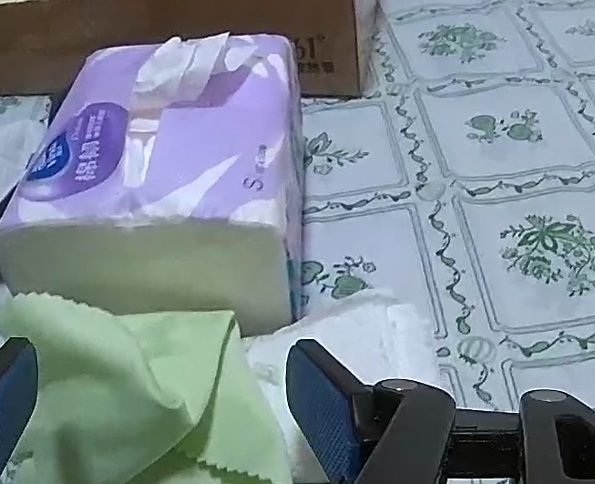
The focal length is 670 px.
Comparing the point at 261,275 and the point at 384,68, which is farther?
the point at 384,68

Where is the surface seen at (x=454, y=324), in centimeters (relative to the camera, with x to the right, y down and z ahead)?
(5.7, 3.0, 24.0)

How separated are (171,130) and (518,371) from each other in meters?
0.144

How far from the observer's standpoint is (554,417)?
0.088 metres

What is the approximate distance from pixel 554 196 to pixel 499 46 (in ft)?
0.437

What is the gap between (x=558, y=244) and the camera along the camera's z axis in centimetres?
26.5

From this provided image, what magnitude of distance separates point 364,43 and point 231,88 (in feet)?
0.465

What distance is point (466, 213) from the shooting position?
0.927 ft

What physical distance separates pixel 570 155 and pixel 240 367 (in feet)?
0.654

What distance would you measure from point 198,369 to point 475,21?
1.021 ft

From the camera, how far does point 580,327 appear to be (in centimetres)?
23.3

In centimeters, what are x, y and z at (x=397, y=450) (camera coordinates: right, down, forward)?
(1.3, 2.6, 8.2)

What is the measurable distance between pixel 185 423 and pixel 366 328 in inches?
2.51

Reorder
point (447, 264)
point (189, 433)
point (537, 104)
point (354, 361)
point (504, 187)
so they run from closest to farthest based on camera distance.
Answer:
point (189, 433) < point (354, 361) < point (447, 264) < point (504, 187) < point (537, 104)

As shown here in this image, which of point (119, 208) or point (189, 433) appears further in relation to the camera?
point (119, 208)

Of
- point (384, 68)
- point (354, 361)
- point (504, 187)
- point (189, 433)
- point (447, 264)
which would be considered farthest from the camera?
point (384, 68)

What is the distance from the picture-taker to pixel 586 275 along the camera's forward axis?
252 millimetres

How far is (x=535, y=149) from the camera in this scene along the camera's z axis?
0.311m

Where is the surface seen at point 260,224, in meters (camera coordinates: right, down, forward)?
(-0.011, -0.005, 0.202)

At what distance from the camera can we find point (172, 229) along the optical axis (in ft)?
0.664

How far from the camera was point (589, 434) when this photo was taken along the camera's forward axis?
85mm

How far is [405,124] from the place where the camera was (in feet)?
1.096
